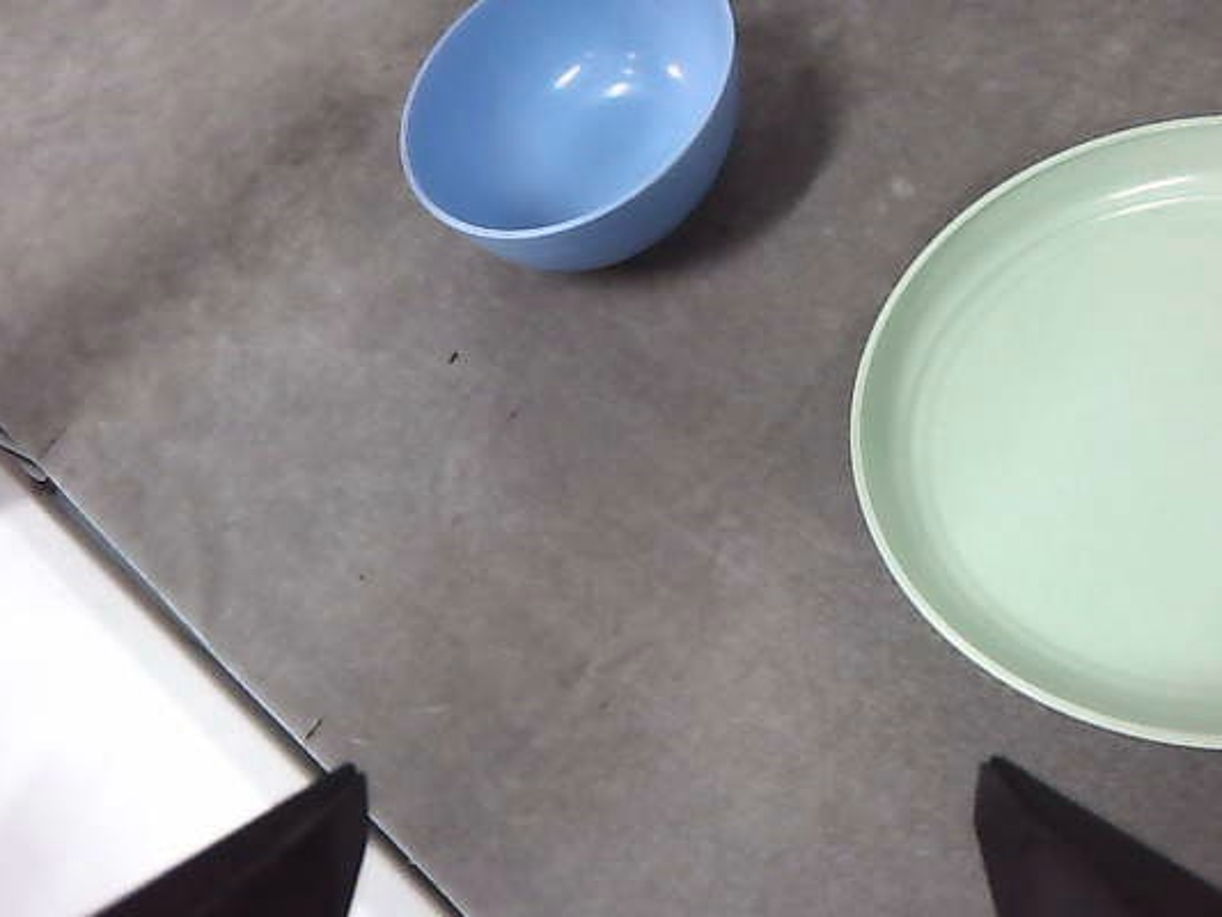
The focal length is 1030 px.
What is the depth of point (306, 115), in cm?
51.6
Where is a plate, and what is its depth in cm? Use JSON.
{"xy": [1138, 425], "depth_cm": 32.3}
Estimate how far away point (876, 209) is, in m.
0.388
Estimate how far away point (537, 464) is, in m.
0.396
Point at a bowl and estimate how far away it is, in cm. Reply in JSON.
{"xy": [572, 118], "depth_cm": 45.2}
